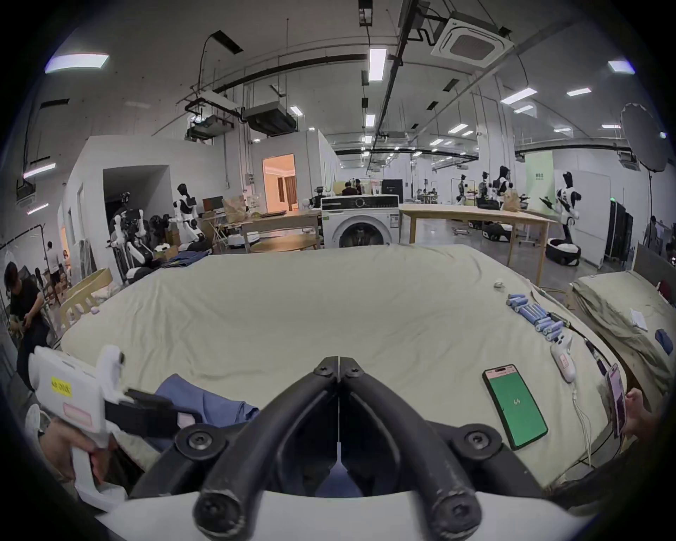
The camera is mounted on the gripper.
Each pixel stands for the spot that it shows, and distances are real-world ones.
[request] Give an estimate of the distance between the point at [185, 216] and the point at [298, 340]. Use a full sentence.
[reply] The point at [185, 216] and the point at [298, 340] sit about 401.0 centimeters from each other.
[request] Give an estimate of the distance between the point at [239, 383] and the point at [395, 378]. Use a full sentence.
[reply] The point at [239, 383] and the point at [395, 378] sit about 27.4 centimeters from each other.
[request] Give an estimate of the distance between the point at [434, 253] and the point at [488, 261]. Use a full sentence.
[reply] The point at [434, 253] and the point at [488, 261] sit about 26.7 centimeters from each other.
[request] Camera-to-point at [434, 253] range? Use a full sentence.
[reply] In this image, the depth of the point at [434, 253] is roughly 87.7 centimeters.
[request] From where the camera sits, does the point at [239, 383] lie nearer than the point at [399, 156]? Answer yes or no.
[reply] yes
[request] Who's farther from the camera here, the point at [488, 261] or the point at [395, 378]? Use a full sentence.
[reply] Between the point at [395, 378] and the point at [488, 261], the one that lies farther from the camera is the point at [488, 261].
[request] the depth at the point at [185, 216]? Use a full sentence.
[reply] The camera sees the point at [185, 216] at a depth of 300.4 centimeters.
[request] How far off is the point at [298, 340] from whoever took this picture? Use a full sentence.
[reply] Looking through the camera, the point at [298, 340] is about 40.6 centimeters away.
